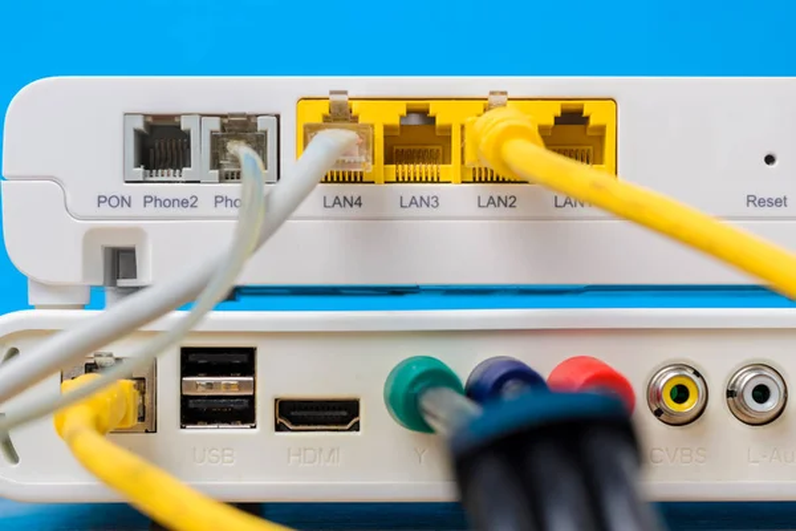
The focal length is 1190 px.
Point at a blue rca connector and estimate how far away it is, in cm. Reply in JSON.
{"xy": [502, 380], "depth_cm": 19.6}
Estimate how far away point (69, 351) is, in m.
0.168
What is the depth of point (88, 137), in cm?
21.2
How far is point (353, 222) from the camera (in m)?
0.213
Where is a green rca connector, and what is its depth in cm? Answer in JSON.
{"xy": [427, 396], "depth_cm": 18.8}
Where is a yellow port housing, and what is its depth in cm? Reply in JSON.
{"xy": [447, 133], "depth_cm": 21.8}
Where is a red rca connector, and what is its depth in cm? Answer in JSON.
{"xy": [591, 379], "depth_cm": 19.8}
